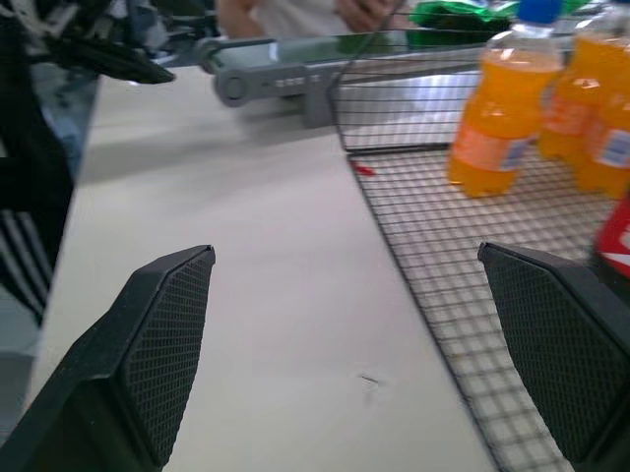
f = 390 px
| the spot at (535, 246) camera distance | 29.7 centimeters |
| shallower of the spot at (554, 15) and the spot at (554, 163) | The spot at (554, 15) |
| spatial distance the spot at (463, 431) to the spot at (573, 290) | 15.4 centimeters |
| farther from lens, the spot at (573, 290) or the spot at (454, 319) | The spot at (454, 319) |
